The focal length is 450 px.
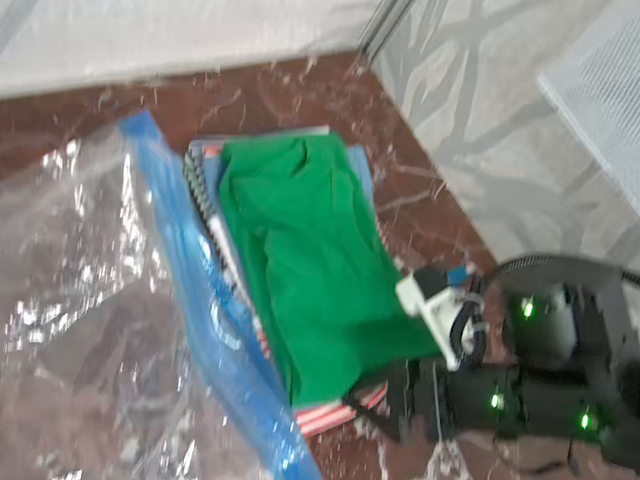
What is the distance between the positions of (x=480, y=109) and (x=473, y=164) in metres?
0.076

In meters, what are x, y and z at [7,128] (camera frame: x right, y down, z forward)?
(-0.323, -0.108, 0.436)

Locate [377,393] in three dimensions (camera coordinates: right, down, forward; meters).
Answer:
(0.052, 0.140, 0.436)

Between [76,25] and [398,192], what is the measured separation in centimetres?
44.9

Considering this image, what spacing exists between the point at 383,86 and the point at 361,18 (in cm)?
11.0

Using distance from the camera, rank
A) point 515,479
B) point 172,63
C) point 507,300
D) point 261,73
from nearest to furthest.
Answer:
point 507,300
point 515,479
point 172,63
point 261,73

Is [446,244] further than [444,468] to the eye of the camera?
Yes

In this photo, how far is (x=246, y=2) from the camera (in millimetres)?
612

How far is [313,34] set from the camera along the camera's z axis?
0.748m

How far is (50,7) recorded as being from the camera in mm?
450

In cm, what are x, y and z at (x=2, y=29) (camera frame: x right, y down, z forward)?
(-32.1, -19.8, 43.3)

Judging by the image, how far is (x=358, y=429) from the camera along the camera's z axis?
0.472 metres

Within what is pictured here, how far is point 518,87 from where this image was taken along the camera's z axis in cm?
69.7

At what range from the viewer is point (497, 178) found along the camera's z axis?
0.747 metres

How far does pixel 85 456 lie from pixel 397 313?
0.325 metres

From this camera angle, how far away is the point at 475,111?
0.748m

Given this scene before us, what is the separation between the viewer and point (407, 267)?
24.35 inches

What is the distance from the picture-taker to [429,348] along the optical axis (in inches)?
19.01

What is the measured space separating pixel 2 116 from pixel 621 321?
0.569m

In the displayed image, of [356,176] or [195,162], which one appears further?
[356,176]

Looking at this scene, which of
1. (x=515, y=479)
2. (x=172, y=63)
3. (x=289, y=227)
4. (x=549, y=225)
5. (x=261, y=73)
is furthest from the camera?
(x=549, y=225)

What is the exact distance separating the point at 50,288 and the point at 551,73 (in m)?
0.574

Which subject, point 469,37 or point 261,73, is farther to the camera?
point 469,37
